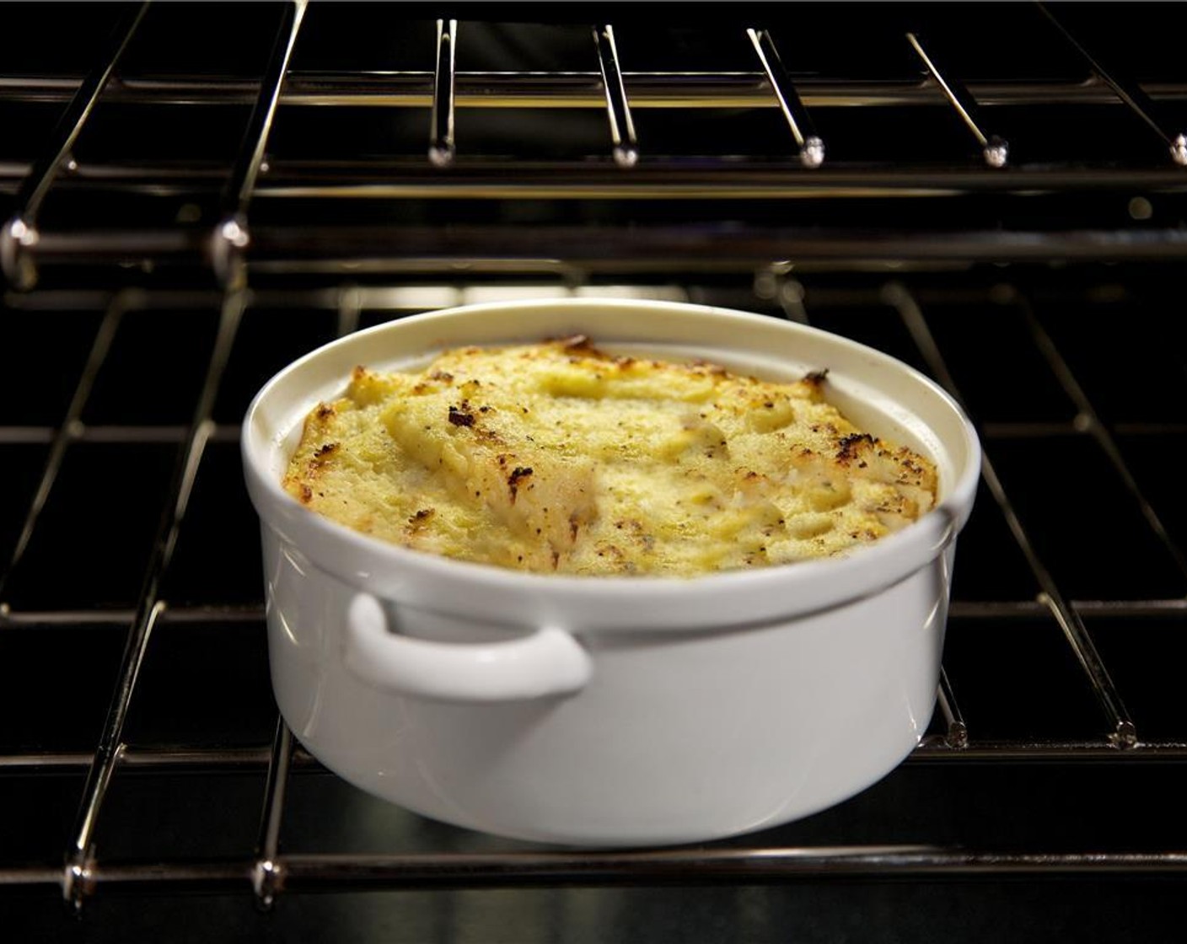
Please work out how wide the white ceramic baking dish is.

roughly 164 mm

